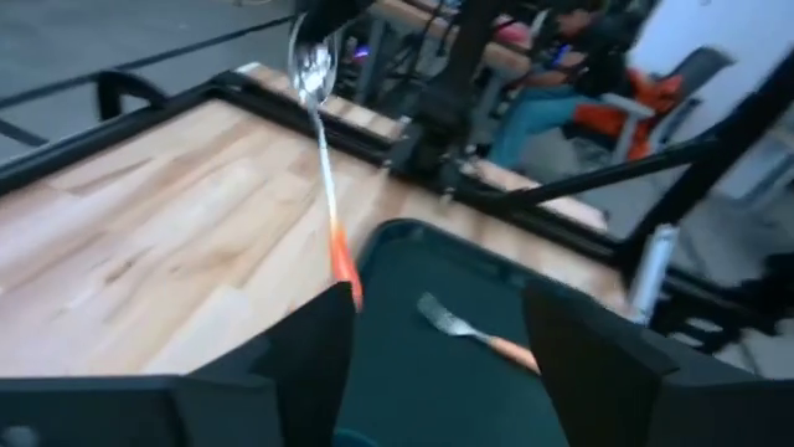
The sideways direction that takes the gripper toward the fork located at x=442, y=318 is right.
Sideways direction for the orange handle located at x=516, y=353 to reach alignment with the gripper, in image terms: left.
